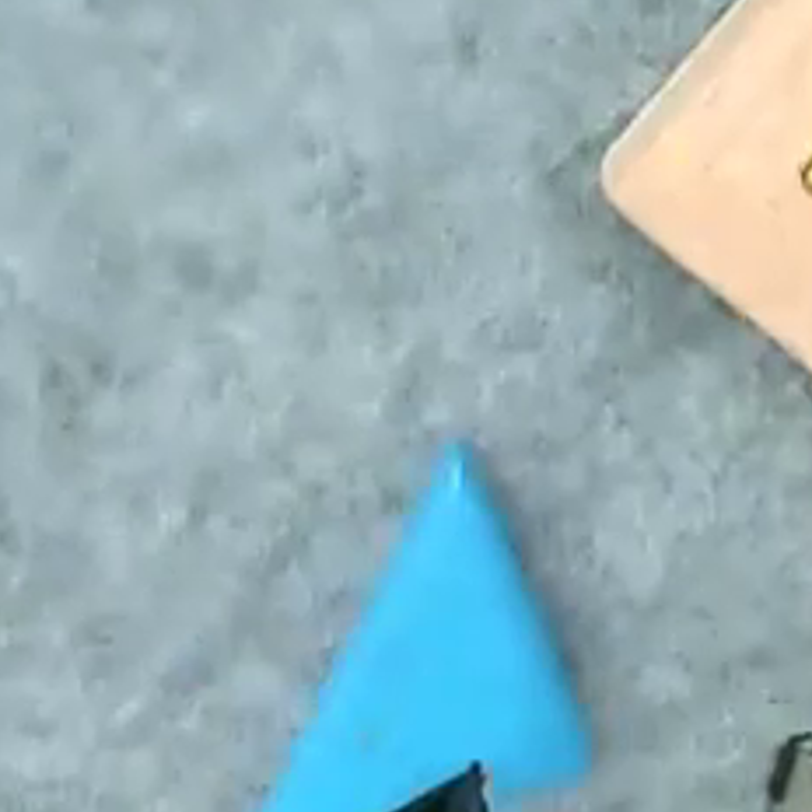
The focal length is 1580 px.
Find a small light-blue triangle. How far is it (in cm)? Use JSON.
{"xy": [435, 680], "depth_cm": 14.5}
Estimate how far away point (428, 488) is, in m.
0.136
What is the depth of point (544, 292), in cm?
12.8
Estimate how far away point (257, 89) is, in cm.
11.6
